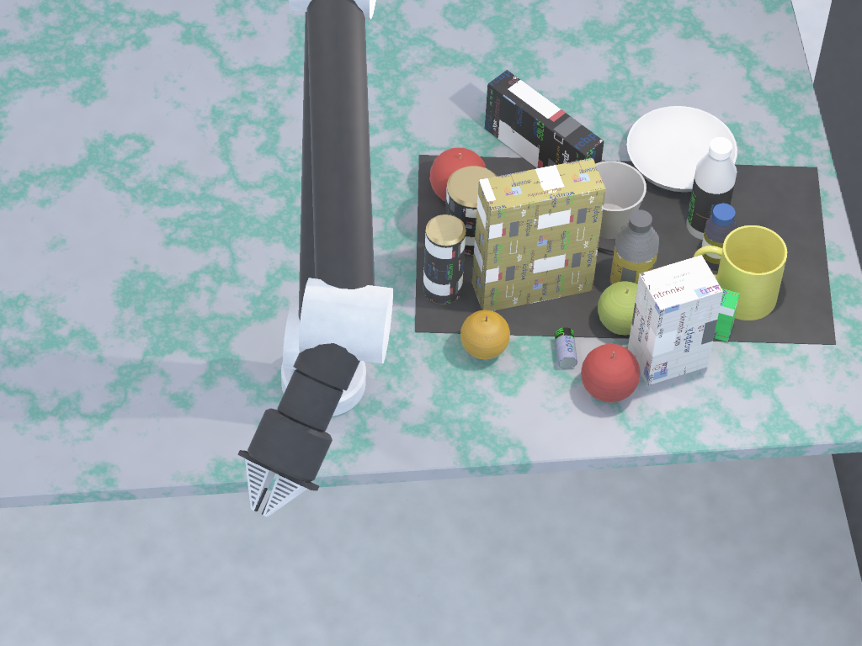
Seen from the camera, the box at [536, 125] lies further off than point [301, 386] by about 2.5 ft.
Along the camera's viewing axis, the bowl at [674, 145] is 11.7 ft out.
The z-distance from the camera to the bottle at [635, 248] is 10.8 ft.
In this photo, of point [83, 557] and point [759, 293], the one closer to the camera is point [759, 293].
